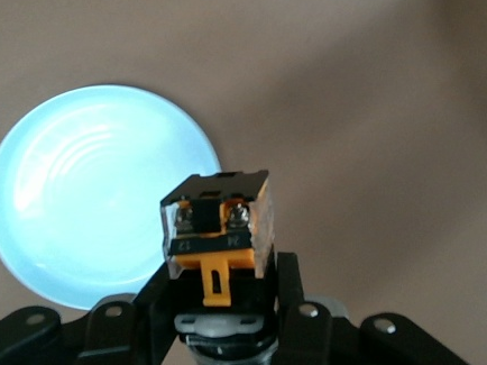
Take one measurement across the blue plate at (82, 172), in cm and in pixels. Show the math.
Actual size: about 18.4 cm
Edges: (29, 286), (149, 93)
Size in the image = sqrt((149 - 29)^2 + (286 - 93)^2) = 227 px
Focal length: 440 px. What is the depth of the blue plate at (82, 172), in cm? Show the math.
Depth = focal length * actual size / size in the image = 440 * 18.4 / 227 = 35.7 cm
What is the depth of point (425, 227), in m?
0.439
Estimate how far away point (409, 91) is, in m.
0.428
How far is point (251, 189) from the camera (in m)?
0.139
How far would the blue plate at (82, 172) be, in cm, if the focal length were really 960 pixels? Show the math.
Depth = focal length * actual size / size in the image = 960 * 18.4 / 227 = 77.8 cm
